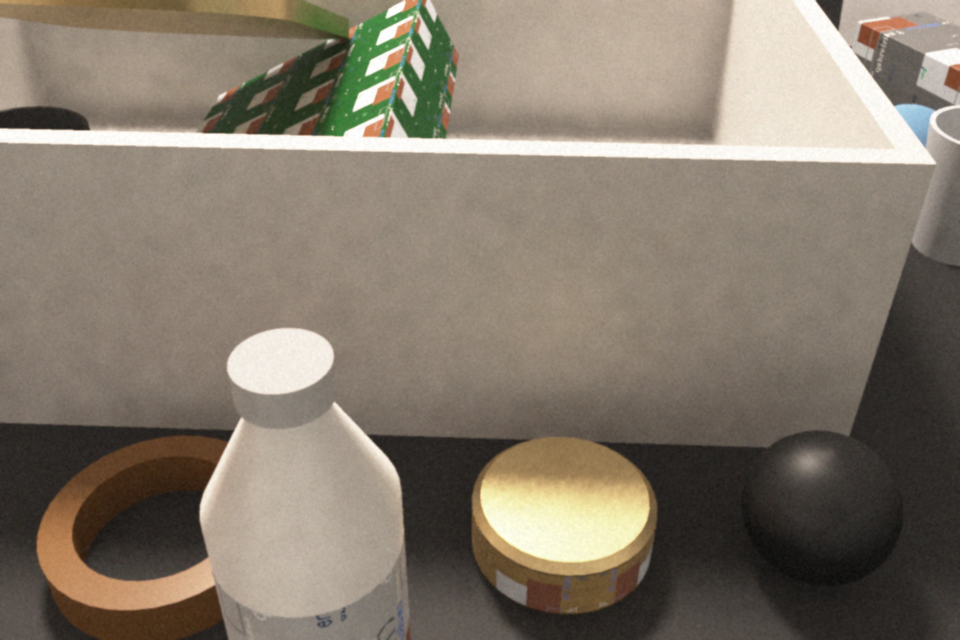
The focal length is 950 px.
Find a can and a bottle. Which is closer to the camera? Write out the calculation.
Can: at (563, 525), depth: about 42.3 cm
Bottle: at (302, 505), depth: about 27.8 cm
Compare the depths: 27.8 < 42.3
Answer: bottle
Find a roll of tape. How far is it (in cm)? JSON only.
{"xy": [92, 510], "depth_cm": 45.5}
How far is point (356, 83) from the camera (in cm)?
60.5
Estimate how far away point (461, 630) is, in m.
0.419
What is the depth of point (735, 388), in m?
0.490
